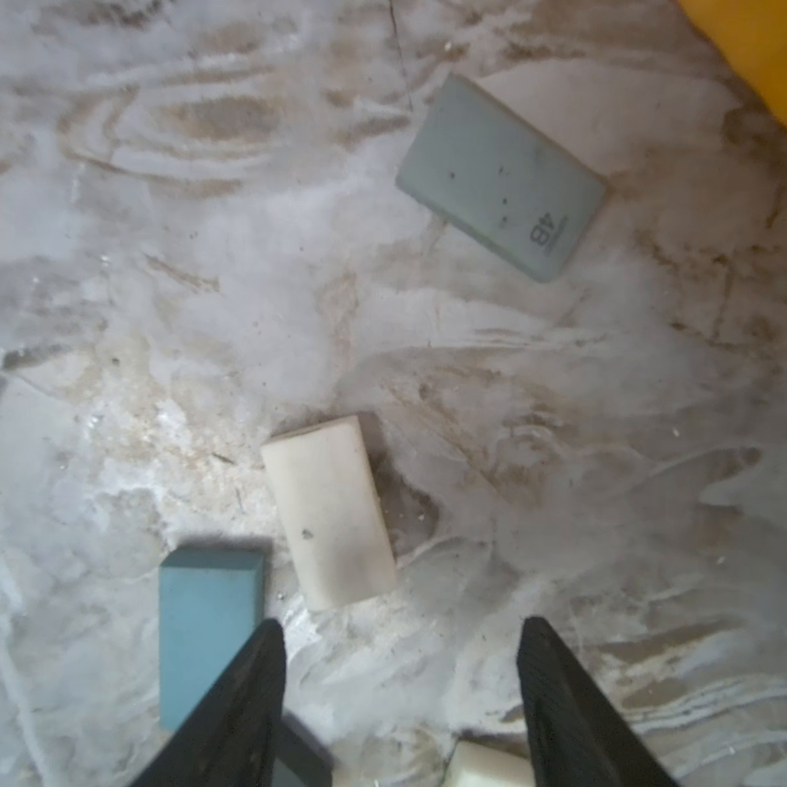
Vertical direction in the photo, the white eraser at (315, 460) to the blue eraser at (210, 580): down.
To avoid the white eraser at (315, 460), the gripper should sidestep right.
With respect to the fingertips, the blue eraser at (210, 580) shows up on the left side of the frame.
